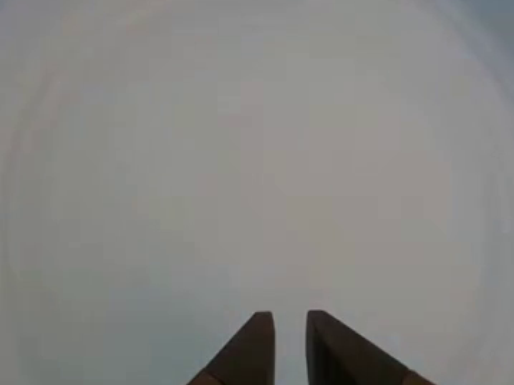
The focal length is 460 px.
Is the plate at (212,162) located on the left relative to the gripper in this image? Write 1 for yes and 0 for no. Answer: 1
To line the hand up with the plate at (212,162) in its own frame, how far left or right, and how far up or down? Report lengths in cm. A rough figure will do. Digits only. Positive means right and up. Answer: -2, 3
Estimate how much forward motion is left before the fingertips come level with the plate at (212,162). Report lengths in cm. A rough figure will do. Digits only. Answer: 7
